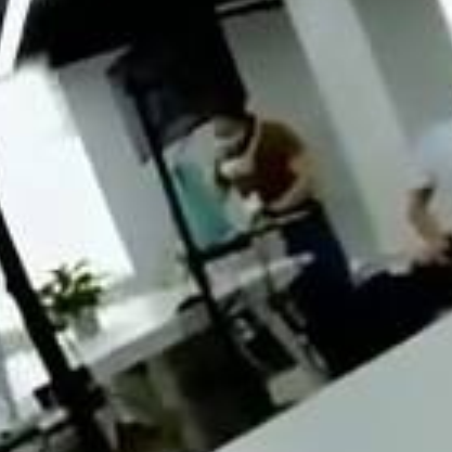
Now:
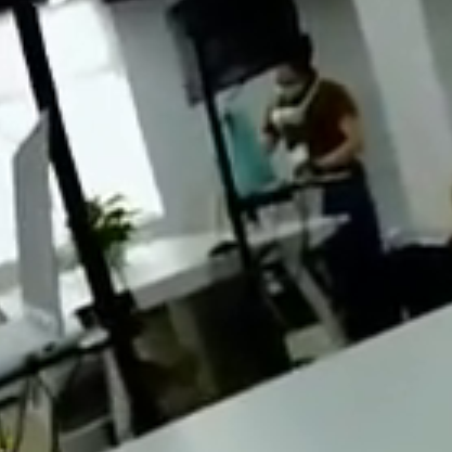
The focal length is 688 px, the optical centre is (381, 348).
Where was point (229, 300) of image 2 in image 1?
[206, 352]
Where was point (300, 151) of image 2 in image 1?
[253, 198]
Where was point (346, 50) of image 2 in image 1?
[292, 86]
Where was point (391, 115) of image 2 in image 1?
[348, 144]
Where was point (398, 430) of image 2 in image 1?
out of view
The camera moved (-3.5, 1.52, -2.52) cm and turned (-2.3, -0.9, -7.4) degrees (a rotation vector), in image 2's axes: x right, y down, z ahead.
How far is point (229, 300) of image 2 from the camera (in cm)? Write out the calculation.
In image 1: (206, 352)
Lens distortion: small
Without the rotation = (206, 352) rotated by (2.3, 0.9, 7.4) degrees = (220, 303)
Shift in x = 220 - 229 = -9 px, too small to triangulate
Depth by eye ~ 270.9 cm
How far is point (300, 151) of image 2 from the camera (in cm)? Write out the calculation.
In image 1: (253, 198)
Lens distortion: too large to triangulate
Depth by eye ~ 243.8 cm
